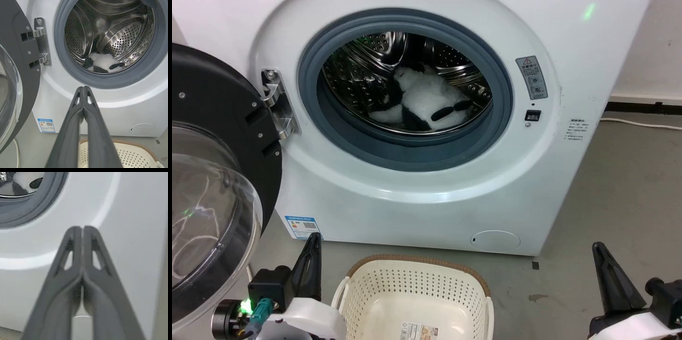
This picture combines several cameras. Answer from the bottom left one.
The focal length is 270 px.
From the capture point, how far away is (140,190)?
1.140 ft

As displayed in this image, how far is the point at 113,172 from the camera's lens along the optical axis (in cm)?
36.1

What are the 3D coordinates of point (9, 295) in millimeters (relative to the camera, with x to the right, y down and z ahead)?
(-156, 80, 561)

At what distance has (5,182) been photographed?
65.2 cm

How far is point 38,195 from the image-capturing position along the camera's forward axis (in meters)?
0.412

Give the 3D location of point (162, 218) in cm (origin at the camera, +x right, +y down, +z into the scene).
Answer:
(10.6, -5.2, 36.3)

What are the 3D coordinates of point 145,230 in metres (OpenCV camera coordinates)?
(0.087, -0.037, 0.382)

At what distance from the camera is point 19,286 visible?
53.1 cm

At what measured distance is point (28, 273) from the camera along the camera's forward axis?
499 millimetres

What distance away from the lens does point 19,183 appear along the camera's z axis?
61.0 centimetres

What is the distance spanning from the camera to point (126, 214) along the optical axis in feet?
1.227

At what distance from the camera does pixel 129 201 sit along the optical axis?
36.1 centimetres
